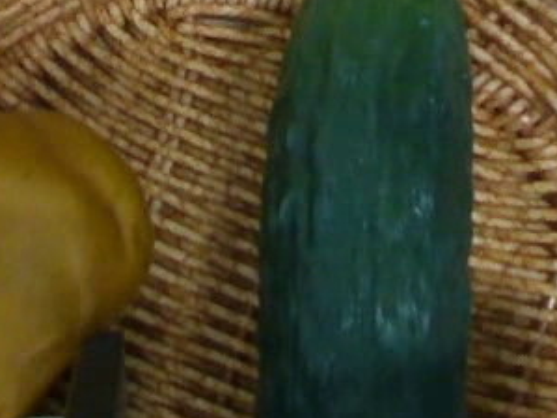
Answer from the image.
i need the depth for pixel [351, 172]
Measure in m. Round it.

Looks like 0.21 meters.

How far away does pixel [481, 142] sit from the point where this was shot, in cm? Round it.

24 centimeters or so.

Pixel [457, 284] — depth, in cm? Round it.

Roughly 21 centimeters from the viewpoint.

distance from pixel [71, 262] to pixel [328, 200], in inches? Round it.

Best guess: 2 inches.

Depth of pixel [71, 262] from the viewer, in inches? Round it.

It's 8 inches away.

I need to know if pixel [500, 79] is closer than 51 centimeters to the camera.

yes

